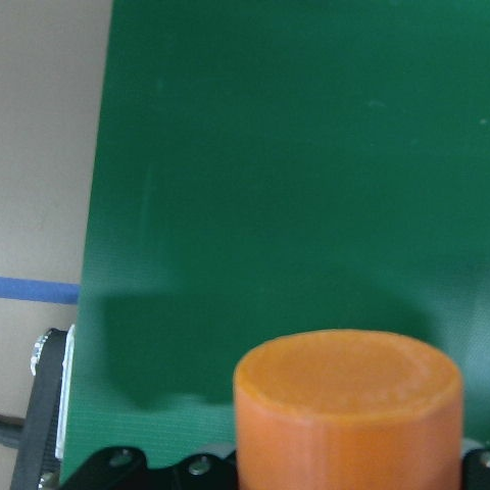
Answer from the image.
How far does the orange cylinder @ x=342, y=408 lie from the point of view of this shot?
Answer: Approx. 10.7 centimeters
